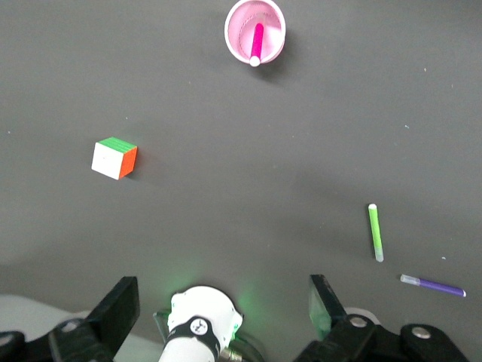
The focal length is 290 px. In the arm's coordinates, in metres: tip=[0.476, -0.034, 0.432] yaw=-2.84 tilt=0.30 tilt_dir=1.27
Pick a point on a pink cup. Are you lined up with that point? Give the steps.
Pink cup: at (246, 14)
Where the gripper would land: (276, 142)
Error right in the image ≈ -0.045 m
Error up in the image ≈ 0.215 m
Image right, in the arm's axes = (cos(yaw), sin(yaw)) = (cos(-2.84), sin(-2.84)) = (-0.955, -0.297)
Image up, in the arm's axes = (-sin(yaw), cos(yaw)) = (0.297, -0.955)
Move = error right * image right + error up * image up = -0.045 * (-0.955, -0.297) + 0.215 * (0.297, -0.955) = (0.107, -0.192) m
Target = tip + move = (0.476, -0.034) + (0.107, -0.192) = (0.583, -0.226) m
Distance to move = sqrt(0.107^2 + (-0.192)^2) = 0.220 m
Lined up (within 0.02 m)? 0.220 >= 0.02, so no
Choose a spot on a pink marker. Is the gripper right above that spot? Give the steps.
Pink marker: at (254, 60)
Where the gripper would land: (276, 142)
Error right in the image ≈ -0.025 m
Error up in the image ≈ 0.143 m
Image right, in the arm's axes = (cos(yaw), sin(yaw)) = (cos(-2.84), sin(-2.84)) = (-0.955, -0.297)
Image up, in the arm's axes = (-sin(yaw), cos(yaw)) = (0.297, -0.955)
Move = error right * image right + error up * image up = -0.025 * (-0.955, -0.297) + 0.143 * (0.297, -0.955) = (0.066, -0.129) m
Target = tip + move = (0.476, -0.034) + (0.066, -0.129) = (0.542, -0.163) m
Distance to move = sqrt(0.066^2 + (-0.129)^2) = 0.145 m
Lined up (within 0.02 m)? 0.145 >= 0.02, so no
